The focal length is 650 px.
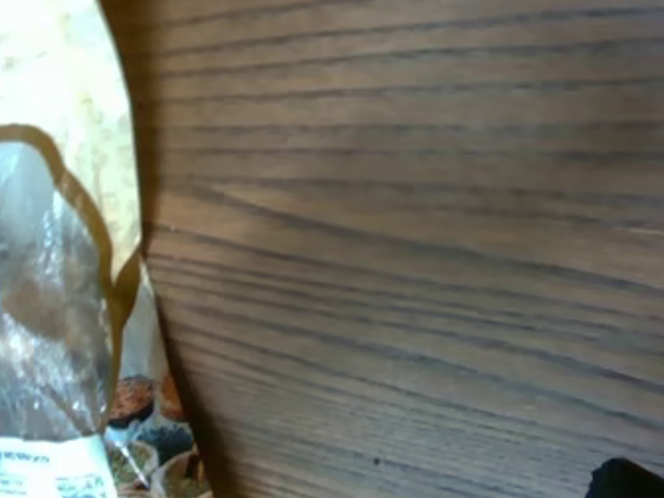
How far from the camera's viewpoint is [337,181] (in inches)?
6.49

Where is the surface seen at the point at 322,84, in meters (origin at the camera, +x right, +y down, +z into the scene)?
(-0.003, -0.041, 0.160)

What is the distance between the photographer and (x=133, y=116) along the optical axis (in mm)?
179

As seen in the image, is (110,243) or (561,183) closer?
(561,183)

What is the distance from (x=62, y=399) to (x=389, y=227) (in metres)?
0.102

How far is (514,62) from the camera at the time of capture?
5.70 inches

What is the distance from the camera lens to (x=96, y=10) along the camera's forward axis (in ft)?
0.481

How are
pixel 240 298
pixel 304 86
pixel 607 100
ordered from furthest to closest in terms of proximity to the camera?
1. pixel 240 298
2. pixel 304 86
3. pixel 607 100

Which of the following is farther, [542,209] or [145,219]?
[145,219]

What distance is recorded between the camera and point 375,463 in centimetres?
18.3

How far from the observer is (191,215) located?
0.596 feet

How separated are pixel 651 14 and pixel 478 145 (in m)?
0.042

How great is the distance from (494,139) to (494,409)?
6.8cm

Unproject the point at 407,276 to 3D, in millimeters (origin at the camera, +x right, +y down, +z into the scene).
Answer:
(19, 7, 166)

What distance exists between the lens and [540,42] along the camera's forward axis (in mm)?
142

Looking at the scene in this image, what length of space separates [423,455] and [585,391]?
0.152ft

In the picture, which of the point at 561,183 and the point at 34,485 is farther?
the point at 34,485

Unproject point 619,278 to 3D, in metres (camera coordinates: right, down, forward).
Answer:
(0.064, 0.007, 0.150)

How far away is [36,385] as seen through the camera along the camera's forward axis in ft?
0.572

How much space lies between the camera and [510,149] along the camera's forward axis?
150 millimetres

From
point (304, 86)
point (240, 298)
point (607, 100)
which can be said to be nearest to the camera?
point (607, 100)

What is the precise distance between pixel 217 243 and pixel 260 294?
0.019m

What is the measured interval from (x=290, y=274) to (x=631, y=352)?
85 mm
